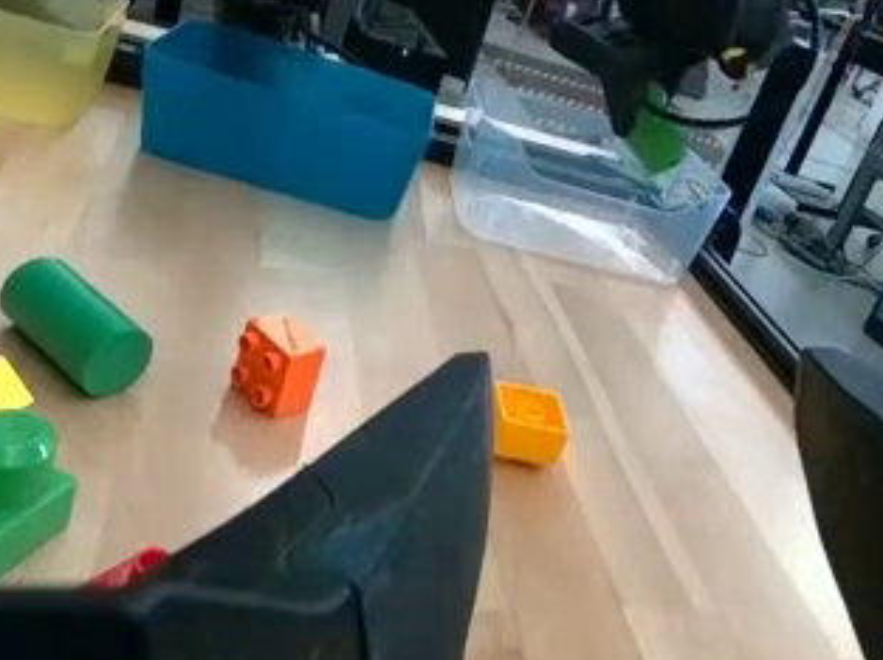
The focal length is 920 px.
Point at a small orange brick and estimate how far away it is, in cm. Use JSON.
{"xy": [275, 373], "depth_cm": 37.6}
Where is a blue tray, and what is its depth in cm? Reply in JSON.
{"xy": [269, 114], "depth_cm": 57.7}
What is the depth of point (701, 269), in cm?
73.5
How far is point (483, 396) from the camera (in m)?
0.093
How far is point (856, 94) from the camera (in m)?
4.652
